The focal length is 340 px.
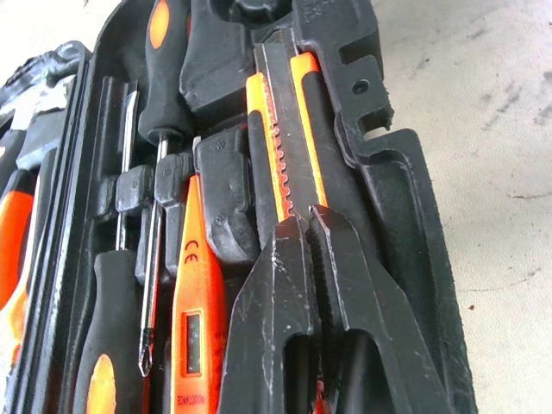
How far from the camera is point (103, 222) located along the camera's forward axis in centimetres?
14.9

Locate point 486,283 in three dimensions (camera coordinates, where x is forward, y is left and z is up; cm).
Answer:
(9.1, -5.7, -2.0)

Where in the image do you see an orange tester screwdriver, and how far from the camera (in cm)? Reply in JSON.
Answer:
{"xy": [194, 284], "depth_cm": 11.3}

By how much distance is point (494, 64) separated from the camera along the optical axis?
4.31 inches

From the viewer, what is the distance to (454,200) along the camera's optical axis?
102 millimetres

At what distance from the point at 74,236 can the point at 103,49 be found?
110 mm

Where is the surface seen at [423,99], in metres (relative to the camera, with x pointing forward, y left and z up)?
(0.117, -0.051, 0.038)

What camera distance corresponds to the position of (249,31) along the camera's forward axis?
0.476ft

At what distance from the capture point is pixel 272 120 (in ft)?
0.390

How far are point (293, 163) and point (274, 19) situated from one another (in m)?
0.079

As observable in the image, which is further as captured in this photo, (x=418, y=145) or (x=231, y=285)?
(x=231, y=285)

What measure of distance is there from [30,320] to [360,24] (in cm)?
16.5

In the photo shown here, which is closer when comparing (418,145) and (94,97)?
(418,145)

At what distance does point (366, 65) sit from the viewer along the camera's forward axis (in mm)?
101

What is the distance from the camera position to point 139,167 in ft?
0.466

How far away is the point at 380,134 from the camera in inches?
4.01

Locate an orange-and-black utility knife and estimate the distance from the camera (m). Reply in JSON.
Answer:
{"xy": [285, 147], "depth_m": 0.113}

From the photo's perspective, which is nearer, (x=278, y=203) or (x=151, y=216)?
(x=278, y=203)

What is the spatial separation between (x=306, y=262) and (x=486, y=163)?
0.226 ft
